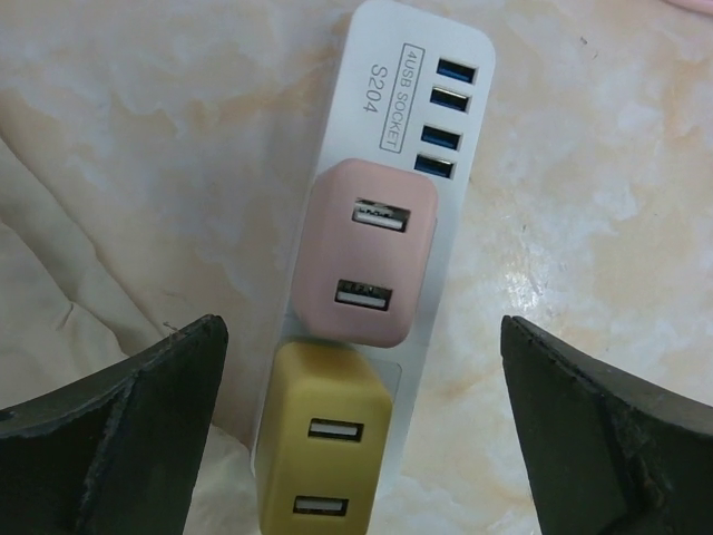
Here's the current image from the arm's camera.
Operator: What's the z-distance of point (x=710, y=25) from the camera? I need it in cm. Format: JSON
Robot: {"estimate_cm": 19.5}
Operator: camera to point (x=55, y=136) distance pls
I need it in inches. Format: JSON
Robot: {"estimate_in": 6.3}
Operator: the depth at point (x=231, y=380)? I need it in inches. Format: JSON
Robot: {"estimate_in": 6.9}
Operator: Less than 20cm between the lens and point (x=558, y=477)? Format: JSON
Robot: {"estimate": true}
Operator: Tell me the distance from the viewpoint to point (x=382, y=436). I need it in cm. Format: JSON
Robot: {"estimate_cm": 10.8}
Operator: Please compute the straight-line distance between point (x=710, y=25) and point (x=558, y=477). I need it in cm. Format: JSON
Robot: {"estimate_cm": 20.0}
